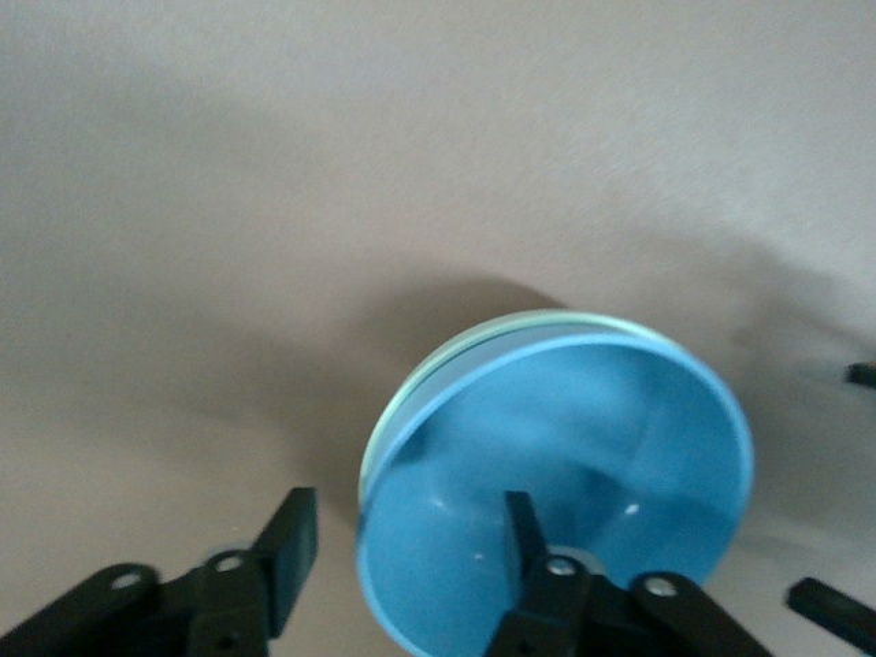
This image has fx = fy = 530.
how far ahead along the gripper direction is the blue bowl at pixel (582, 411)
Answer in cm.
About 4.1 cm.

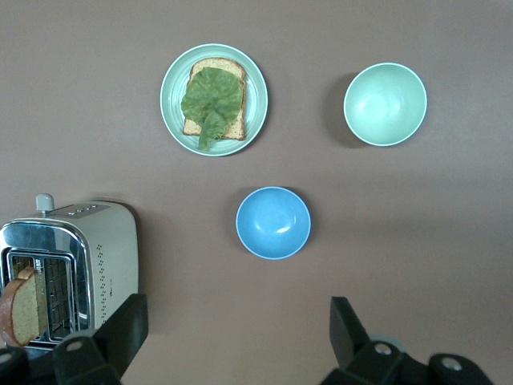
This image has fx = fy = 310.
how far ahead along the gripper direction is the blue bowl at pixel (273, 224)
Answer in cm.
About 44.6 cm.

